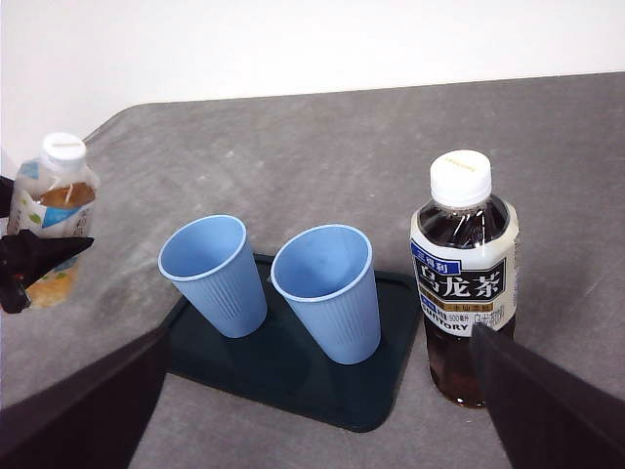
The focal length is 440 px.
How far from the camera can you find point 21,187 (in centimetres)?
37.6

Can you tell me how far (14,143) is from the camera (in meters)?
1.151

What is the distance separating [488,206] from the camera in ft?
0.769

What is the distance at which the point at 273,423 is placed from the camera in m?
0.364

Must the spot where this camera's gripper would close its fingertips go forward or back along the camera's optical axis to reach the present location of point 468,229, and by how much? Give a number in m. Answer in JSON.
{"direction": "forward", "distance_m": 0.108}

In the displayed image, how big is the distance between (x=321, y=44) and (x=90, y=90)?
1.810 ft

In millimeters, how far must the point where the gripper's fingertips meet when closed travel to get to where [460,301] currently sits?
153

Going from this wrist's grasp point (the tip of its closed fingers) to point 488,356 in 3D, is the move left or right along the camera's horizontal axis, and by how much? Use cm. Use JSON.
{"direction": "right", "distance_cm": 4.0}

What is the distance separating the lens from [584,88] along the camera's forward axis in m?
0.589

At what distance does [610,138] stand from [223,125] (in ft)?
1.940

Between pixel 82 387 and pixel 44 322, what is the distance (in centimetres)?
53.1

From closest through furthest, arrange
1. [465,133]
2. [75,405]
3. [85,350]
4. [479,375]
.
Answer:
[75,405], [479,375], [85,350], [465,133]

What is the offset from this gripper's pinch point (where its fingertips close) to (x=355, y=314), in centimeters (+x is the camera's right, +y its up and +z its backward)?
(2.6, -3.2, -21.1)

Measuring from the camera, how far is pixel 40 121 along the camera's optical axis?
106.0cm

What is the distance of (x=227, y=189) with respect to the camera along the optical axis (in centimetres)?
64.0

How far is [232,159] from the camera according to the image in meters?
0.698

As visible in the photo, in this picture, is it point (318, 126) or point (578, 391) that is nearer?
point (578, 391)

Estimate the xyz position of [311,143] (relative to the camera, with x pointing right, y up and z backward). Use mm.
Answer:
(-14, 138, -675)

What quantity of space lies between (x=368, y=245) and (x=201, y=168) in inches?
17.60

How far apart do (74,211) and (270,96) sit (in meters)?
0.514

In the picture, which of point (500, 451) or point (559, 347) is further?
point (559, 347)

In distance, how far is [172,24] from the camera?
79.0 cm

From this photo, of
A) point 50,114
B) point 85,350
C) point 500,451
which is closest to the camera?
point 500,451

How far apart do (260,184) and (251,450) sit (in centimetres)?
36.8

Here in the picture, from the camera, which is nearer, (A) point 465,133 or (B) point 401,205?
(B) point 401,205

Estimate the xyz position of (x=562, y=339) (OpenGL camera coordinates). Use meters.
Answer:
(0.193, -0.085, -0.353)

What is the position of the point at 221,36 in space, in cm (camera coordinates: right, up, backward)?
(-17.3, 34.4, -77.5)
